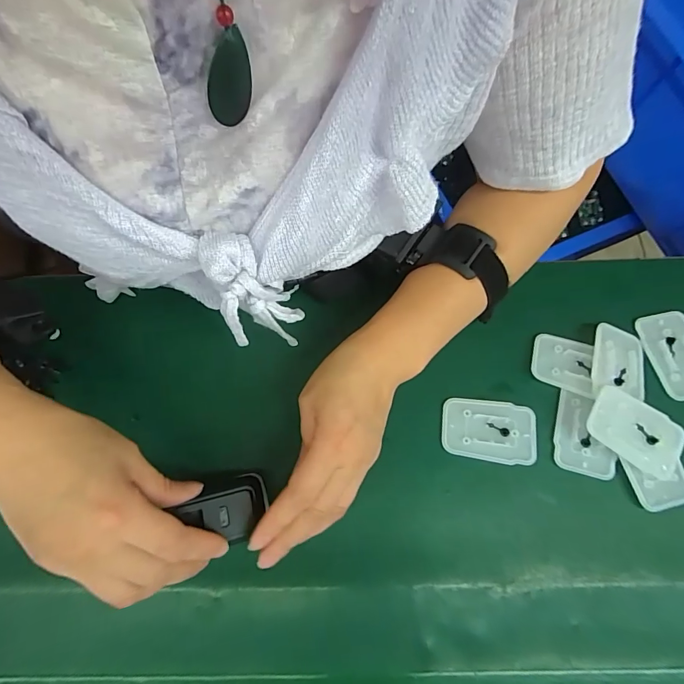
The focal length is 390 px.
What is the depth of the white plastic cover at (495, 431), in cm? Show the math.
Endpoints: (441, 427), (536, 436)
Actual span ≈ 7.3 cm
Span in pixels = √((536 − 441)² + (436 − 427)²) = 95 px
Depth = focal length × actual span ÷ span in pixels = 390 × 7.3 ÷ 95 = 30.0 cm
